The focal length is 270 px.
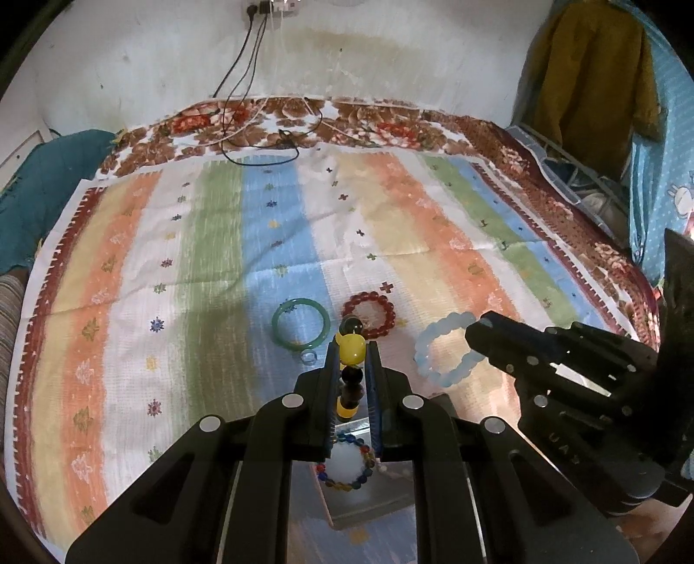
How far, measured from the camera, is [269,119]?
0.701 meters

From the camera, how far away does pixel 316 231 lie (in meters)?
0.438

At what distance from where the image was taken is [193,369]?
0.262 m

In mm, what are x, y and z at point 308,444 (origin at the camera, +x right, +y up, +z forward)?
(-12, -43, 63)

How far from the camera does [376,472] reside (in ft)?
0.747

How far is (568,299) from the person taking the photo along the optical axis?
452mm

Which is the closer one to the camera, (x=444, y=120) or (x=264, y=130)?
(x=264, y=130)

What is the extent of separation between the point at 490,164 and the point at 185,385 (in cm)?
110.2

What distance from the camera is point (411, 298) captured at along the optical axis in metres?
0.381

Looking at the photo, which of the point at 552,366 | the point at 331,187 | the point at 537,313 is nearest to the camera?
the point at 552,366

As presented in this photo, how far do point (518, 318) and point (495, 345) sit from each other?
342 mm

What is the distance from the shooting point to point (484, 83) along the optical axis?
0.827 metres

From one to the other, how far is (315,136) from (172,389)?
2.345 feet

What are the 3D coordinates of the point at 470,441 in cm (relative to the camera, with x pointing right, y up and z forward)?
(3.5, -4.5, 6.2)

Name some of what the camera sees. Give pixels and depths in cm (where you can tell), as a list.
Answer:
- small clear ring (309, 357)
- yellow-and-dark bead bracelet (350, 352)
- green bangle (300, 323)
- striped cloth (217, 260): 37.0 cm
- multicoloured bead bracelet (345, 464)
- grey box (369, 499): 20.7 cm

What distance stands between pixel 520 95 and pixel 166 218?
1.510 metres

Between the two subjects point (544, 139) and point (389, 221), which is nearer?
point (389, 221)

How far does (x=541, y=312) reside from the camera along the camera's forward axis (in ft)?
1.355
